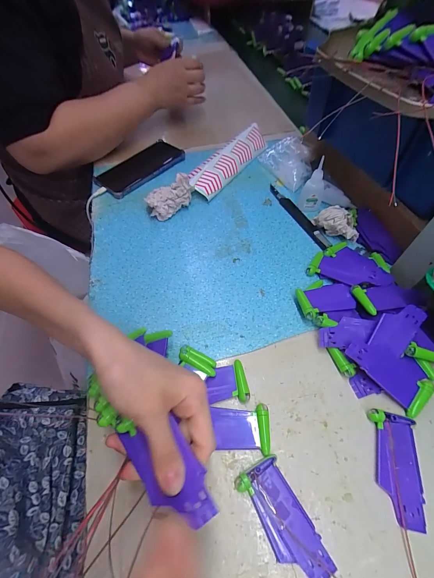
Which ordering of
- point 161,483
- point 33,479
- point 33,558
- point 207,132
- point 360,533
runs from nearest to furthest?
point 161,483 < point 360,533 < point 33,558 < point 33,479 < point 207,132

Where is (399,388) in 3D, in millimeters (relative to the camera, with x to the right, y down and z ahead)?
(189, 103, 280)

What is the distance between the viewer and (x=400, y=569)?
8.48 inches

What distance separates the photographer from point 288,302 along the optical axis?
0.352 metres

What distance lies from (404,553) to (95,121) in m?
0.754

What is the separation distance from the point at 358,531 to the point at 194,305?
0.877ft

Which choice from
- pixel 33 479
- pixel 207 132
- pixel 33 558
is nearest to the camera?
pixel 33 558

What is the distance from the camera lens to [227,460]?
0.259m

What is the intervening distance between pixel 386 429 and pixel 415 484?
0.146 feet

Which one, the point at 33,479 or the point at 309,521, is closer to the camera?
the point at 309,521

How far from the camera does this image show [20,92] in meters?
0.395

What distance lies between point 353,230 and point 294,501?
336 millimetres

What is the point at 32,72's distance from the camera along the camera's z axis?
0.392 meters

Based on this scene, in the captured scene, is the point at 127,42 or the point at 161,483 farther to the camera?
the point at 127,42

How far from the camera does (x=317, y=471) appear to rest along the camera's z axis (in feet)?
0.828

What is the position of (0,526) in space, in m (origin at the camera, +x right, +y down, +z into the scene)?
(-0.221, 0.243, 0.276)

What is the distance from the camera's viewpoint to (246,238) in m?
0.417

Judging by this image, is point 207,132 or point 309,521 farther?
point 207,132

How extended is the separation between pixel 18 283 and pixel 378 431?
376mm

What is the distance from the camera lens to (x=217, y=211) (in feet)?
1.476

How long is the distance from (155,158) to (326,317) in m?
0.447

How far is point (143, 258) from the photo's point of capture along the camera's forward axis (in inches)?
15.59

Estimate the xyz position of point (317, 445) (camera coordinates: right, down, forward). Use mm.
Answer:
(98, 153, 264)
